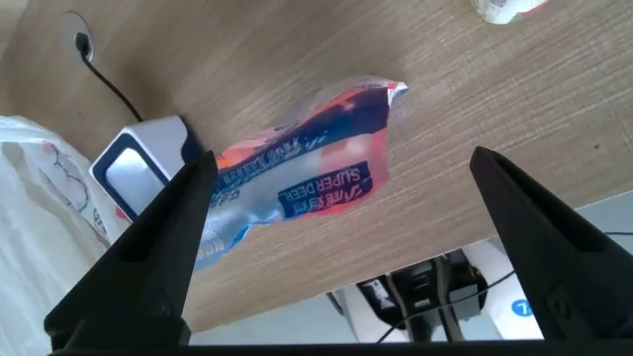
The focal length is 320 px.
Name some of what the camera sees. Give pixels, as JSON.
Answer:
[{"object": "pouch", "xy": [308, 183]}]

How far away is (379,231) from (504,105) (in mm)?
144

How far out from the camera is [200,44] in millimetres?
328

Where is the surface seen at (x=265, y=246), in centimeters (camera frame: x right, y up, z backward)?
(-5.5, -7.6, -35.7)

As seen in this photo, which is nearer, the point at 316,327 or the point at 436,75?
the point at 436,75

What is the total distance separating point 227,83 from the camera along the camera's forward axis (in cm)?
32.5

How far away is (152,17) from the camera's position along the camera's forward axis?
346 mm

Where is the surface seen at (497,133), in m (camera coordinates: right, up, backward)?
(0.136, 0.033, -0.242)

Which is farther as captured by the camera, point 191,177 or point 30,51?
point 30,51

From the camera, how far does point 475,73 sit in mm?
238

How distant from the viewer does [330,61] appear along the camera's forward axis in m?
0.278

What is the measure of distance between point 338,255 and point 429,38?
0.685ft

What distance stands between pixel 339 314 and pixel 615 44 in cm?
110.3

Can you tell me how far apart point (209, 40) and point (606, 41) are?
0.317m

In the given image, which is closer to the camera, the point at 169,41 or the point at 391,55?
the point at 391,55

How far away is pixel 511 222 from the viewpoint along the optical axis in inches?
3.73

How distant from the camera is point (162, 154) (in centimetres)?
30.6

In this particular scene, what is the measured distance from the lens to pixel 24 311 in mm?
403
